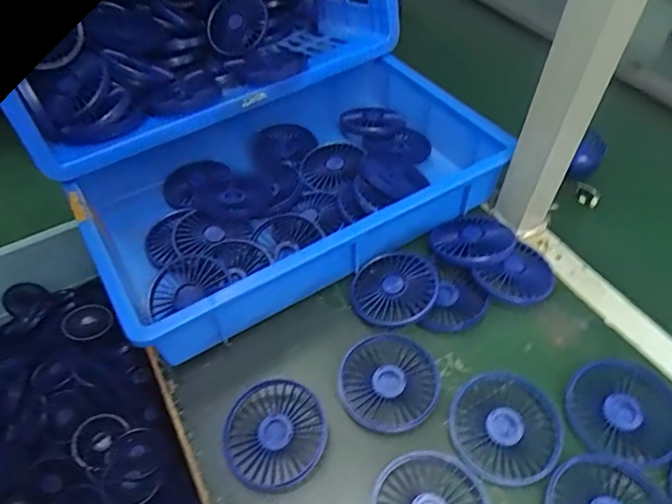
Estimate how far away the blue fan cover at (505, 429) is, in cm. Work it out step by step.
Endpoints: (505, 372), (505, 486)
Physical span ≈ 9.6 cm
Span in pixels = 486 - 372 = 114 px
Focal length ≈ 500 px
Depth = focal length × physical span / span in pixels = 500 × 9.6 / 114 = 42.1 cm
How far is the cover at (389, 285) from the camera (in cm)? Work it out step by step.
Endpoints: (349, 289), (438, 289)
Physical span ≈ 9.0 cm
Span in pixels = 438 - 349 = 89 px
Depth = focal length × physical span / span in pixels = 500 × 9.0 / 89 = 50.6 cm
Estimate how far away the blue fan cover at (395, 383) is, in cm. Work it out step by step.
Endpoints: (337, 383), (440, 383)
Physical span ≈ 9.3 cm
Span in pixels = 440 - 337 = 103 px
Depth = focal length × physical span / span in pixels = 500 × 9.3 / 103 = 45.1 cm
